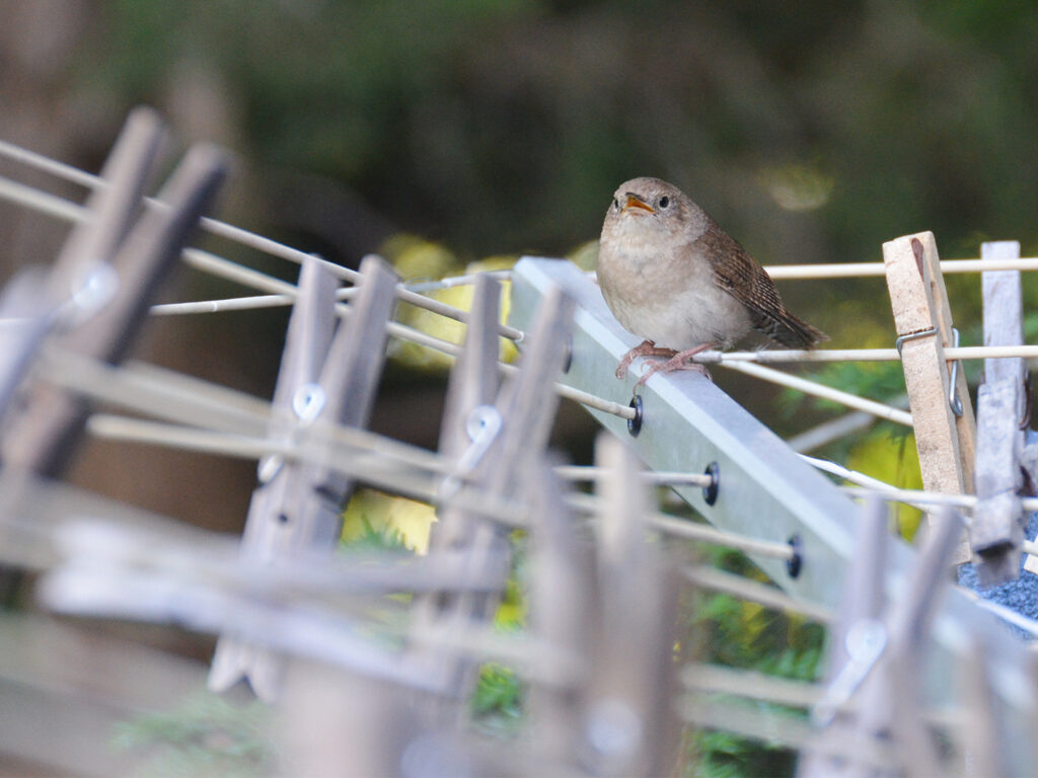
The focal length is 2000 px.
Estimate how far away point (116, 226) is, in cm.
32.6
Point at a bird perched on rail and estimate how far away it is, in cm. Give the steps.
Location: (683, 282)
Edges: (606, 217), (810, 347)
Apparent span = √((810 - 606)² + (347 - 217)²) = 242 px
Physical span ≈ 8.5 cm
Distance = focal length · physical span / apparent span = 2000 · 8.5 / 242 = 70.2 cm
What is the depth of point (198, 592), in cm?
29.4
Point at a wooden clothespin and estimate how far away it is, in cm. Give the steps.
Location: (302, 408)
Edges: (230, 686), (364, 259)
Apparent span = √((364 - 230)² + (686 - 259)²) = 448 px
Physical span ≈ 8.1 cm
Distance = focal length · physical span / apparent span = 2000 · 8.1 / 448 = 36.2 cm
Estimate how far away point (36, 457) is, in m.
0.314
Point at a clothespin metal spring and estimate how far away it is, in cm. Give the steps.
Location: (955, 364)
Edges: (919, 331), (961, 414)
Apparent span = √((961 - 919)² + (414 - 331)²) = 93 px
Physical span ≈ 2.4 cm
Distance = focal length · physical span / apparent span = 2000 · 2.4 / 93 = 51.6 cm
